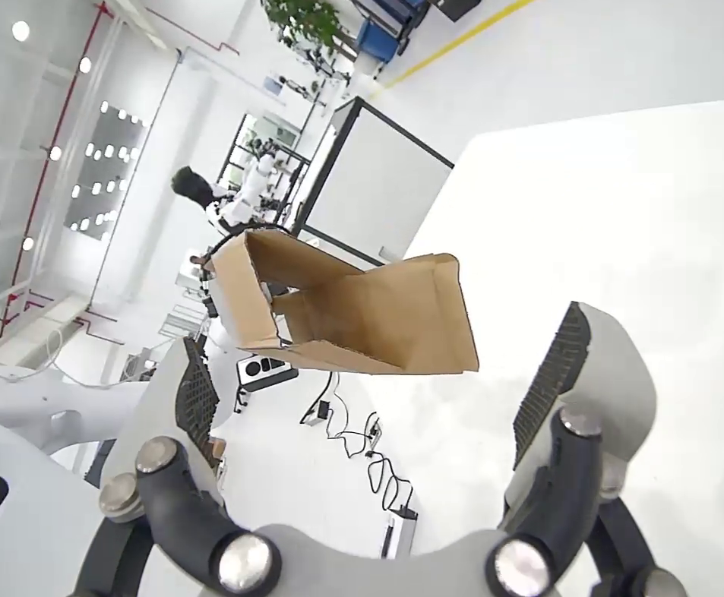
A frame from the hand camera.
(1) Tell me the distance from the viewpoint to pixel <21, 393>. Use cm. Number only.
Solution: 48.9
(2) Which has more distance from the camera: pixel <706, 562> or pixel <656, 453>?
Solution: pixel <656, 453>
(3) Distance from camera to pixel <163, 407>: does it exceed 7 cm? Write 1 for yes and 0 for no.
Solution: 1
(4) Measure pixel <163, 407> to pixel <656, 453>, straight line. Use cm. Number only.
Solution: 34.9
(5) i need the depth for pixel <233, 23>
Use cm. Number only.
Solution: 578.0
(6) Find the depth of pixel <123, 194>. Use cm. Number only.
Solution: 637.5
